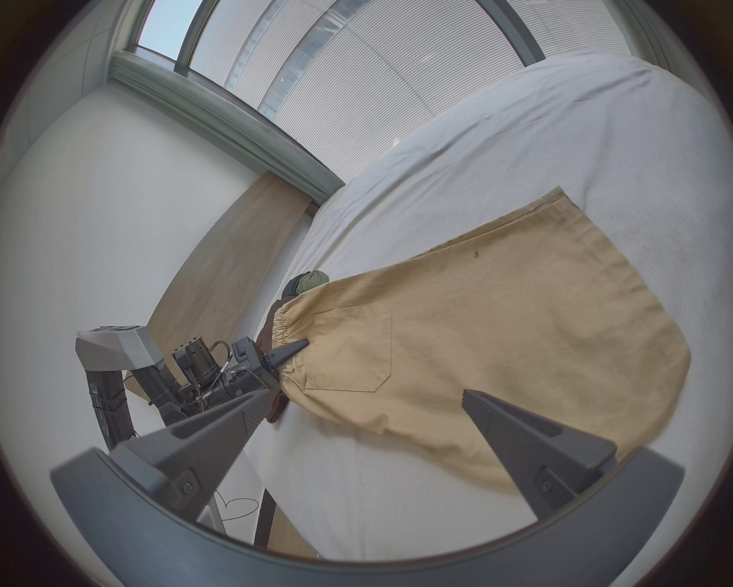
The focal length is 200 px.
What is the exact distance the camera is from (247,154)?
1.051m

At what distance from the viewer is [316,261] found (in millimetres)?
693

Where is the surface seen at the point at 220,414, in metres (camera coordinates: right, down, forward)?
(-0.054, 0.045, 0.056)

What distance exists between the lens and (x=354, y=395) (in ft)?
0.732

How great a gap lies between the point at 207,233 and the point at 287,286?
2.184 ft

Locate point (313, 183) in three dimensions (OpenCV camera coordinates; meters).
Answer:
(-0.360, -0.754, 1.233)

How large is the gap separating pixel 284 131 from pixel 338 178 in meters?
0.506

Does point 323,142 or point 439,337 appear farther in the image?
point 323,142

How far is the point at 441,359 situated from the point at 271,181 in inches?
58.70

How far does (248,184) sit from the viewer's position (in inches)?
44.63

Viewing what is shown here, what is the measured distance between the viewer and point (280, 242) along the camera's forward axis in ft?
3.686

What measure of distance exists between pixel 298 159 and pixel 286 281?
0.815 metres

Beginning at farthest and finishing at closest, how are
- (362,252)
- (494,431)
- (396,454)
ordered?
(362,252), (396,454), (494,431)

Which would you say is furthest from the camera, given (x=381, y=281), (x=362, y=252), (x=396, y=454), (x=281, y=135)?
(x=281, y=135)

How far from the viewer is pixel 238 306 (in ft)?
2.874

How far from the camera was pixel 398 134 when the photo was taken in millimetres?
966

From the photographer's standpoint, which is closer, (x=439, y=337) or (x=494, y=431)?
(x=494, y=431)

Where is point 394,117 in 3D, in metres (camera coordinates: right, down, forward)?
(0.161, -0.996, 0.885)

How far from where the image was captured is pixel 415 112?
84.1 cm

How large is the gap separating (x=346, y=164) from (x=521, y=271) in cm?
135.0

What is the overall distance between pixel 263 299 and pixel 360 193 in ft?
2.403

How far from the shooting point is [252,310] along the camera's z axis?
94.7 centimetres

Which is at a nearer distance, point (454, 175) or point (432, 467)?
point (432, 467)
